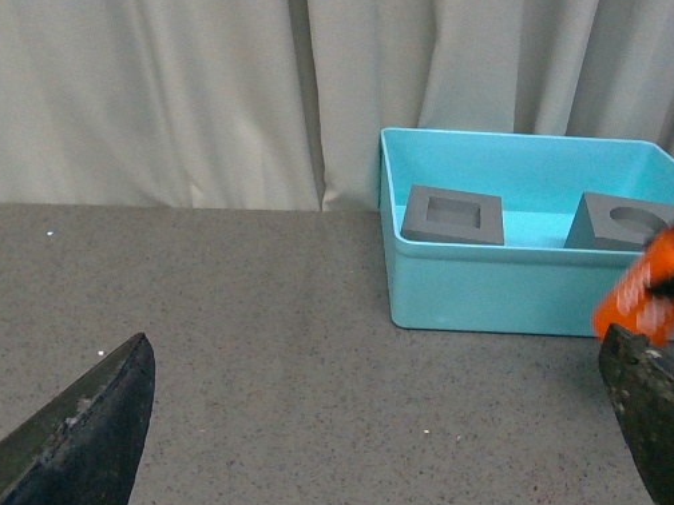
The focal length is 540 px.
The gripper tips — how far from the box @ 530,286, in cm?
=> 38.4
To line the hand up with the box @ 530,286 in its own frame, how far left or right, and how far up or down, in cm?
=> right by 16.7 / down by 18.4
